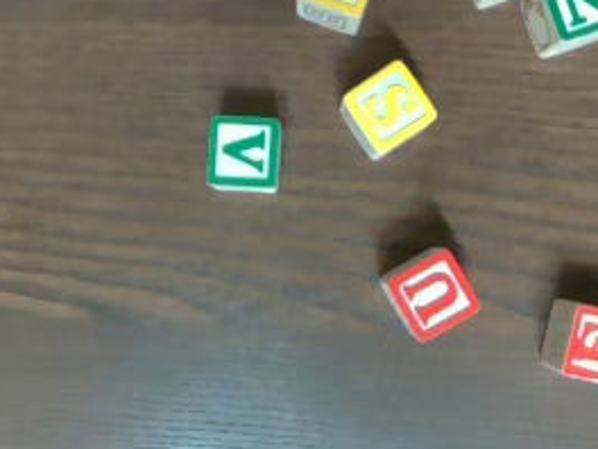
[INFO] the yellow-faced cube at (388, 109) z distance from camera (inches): 12.3
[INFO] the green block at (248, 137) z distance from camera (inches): 12.5
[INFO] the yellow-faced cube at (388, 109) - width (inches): 1.3
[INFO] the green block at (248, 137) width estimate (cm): 3.1
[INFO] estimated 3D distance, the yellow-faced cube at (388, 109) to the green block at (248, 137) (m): 0.061
